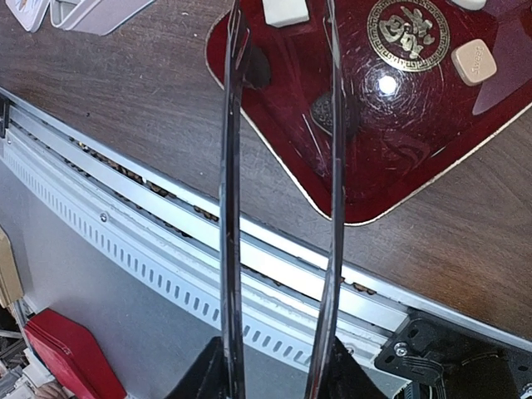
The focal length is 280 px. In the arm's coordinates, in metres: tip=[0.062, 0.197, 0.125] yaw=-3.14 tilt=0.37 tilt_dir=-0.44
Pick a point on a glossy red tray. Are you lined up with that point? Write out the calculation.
Glossy red tray: at (424, 120)
Where the gripper would land: (327, 232)
Gap right in the picture ≈ 0.063 m
Gap up in the picture ≈ 0.081 m
Picture right, in the arm's axes = (cos(yaw), sin(yaw)) = (cos(-3.14), sin(-3.14)) = (-1.000, -0.002)
Picture up, in the arm's axes = (-sin(yaw), cos(yaw)) = (0.002, -1.000)
Move = gap right × picture right + gap up × picture up = 0.063 × (-1.000, -0.002) + 0.081 × (0.002, -1.000) = (-0.063, -0.081) m
Target = tip + move = (0.062, 0.197) + (-0.063, -0.081) = (-0.001, 0.116) m
Distance to move = √((-0.063)² + (-0.081)²) = 0.103 m
Lined up (within 0.02 m)? 0.103 ≥ 0.02, so no
